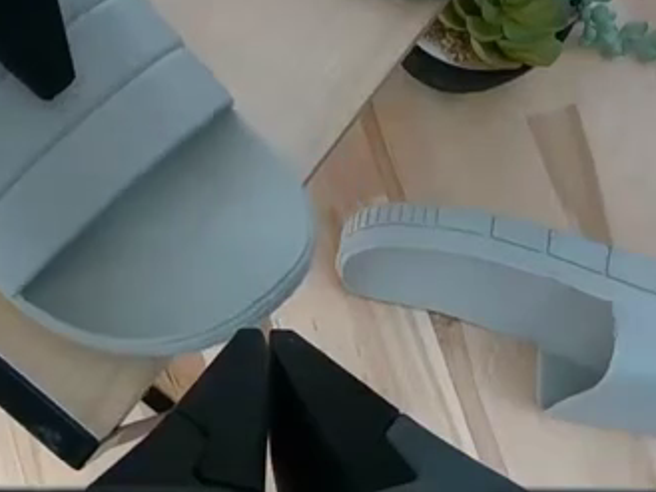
Tell me which of the point at (609, 108) and the point at (266, 46) is more distant from the lens.
point at (609, 108)
Is the point at (587, 204) less than 20 inches from the camera? (yes/no)
yes
How far is the point at (266, 46) away from the point at (587, 204)? Measure in inches. Leave out the unit.
9.5
